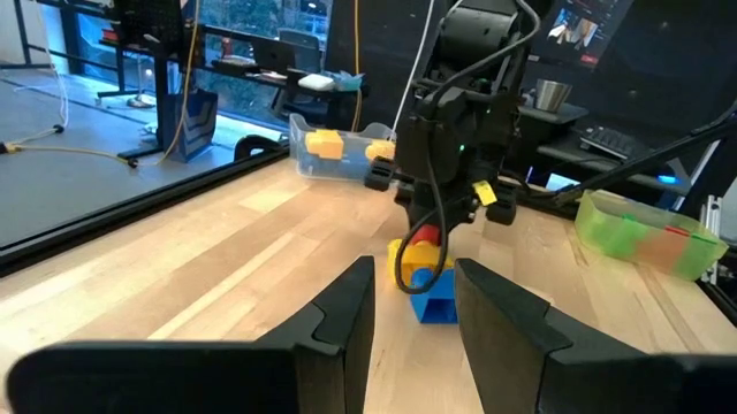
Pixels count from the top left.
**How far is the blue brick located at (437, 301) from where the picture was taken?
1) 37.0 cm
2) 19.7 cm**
1)

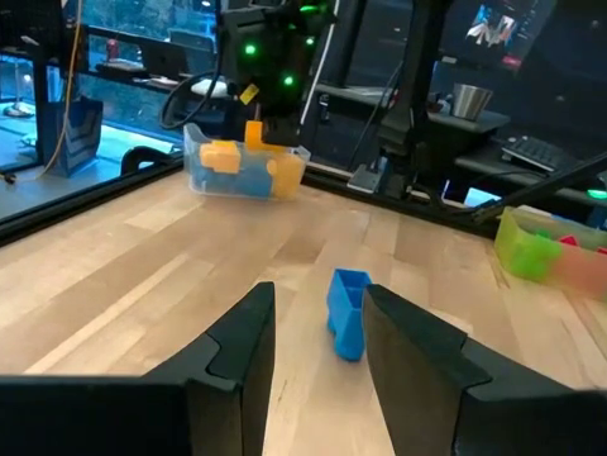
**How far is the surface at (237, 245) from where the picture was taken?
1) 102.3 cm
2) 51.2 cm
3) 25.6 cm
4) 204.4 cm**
2)

